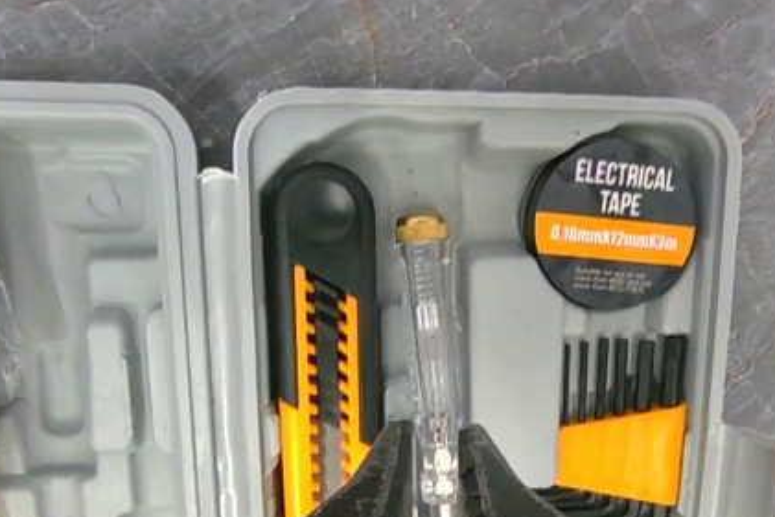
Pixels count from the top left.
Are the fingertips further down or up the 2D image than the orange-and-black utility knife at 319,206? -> down
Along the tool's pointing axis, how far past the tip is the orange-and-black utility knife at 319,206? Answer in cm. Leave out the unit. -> 5.3
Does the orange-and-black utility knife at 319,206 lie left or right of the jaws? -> left
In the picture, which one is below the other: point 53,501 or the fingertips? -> point 53,501
